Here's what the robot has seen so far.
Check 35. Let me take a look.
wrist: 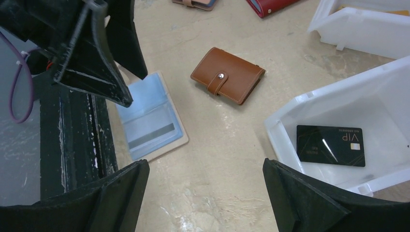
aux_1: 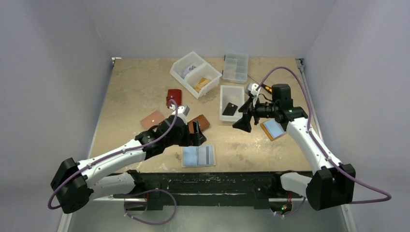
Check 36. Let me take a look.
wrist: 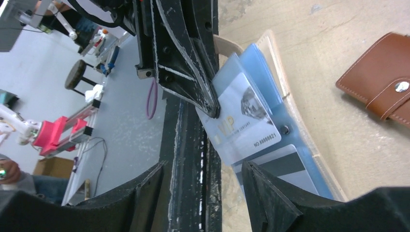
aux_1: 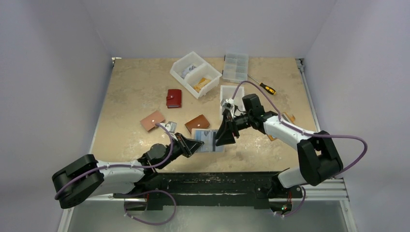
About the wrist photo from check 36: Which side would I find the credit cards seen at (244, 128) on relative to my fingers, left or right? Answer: right
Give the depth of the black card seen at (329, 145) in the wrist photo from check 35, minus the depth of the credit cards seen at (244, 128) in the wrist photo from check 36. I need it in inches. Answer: 5.1 in
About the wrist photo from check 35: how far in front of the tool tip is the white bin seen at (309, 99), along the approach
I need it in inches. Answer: roughly 4.0 in
